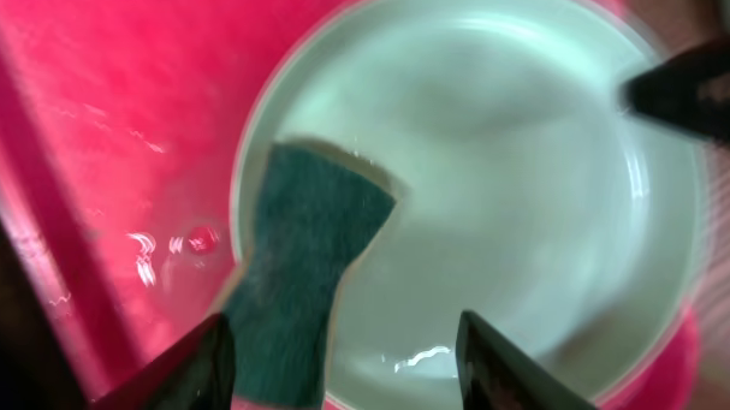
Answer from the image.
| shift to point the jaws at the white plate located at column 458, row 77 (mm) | 50 right; 43 up |
